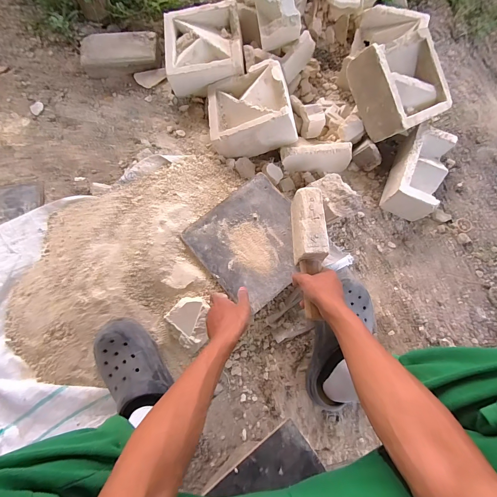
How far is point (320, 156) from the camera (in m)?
0.724
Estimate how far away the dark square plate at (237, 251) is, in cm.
66.3
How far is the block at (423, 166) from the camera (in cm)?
72.9
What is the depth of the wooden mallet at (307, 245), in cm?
58.7
